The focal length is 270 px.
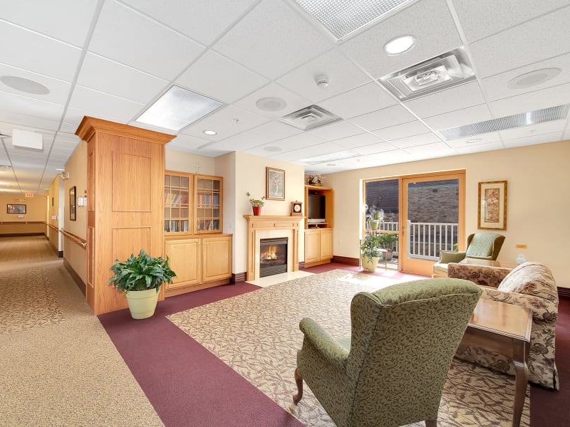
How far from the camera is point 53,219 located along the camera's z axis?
9476 millimetres

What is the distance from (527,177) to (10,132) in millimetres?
8459

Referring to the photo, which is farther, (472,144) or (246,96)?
(472,144)

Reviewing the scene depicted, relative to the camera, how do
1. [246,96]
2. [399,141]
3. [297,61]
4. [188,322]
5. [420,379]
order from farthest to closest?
[399,141] → [188,322] → [246,96] → [297,61] → [420,379]

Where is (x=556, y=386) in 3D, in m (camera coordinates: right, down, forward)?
(2.09, 1.34, 2.23)

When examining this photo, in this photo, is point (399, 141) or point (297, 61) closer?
point (297, 61)

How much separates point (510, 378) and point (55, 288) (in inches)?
252

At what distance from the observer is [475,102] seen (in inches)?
123

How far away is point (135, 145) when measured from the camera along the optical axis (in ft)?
12.4

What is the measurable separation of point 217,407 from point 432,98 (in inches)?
138

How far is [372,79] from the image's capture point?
254 cm

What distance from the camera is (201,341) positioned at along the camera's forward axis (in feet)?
9.38

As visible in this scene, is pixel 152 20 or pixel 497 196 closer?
pixel 152 20

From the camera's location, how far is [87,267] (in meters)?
3.81

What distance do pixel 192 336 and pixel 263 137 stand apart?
3.03m

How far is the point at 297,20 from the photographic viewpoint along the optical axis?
5.83 feet

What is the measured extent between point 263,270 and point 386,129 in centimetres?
360

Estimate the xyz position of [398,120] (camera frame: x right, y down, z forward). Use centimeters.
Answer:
(147, -121, 363)

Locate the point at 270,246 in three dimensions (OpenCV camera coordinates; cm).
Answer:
(-35, 74, 597)

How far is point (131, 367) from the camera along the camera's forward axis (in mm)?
2329

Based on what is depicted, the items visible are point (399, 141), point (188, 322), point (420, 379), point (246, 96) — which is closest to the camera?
point (420, 379)

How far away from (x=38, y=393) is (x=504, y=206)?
22.5 feet

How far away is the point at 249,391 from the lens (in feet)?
6.86
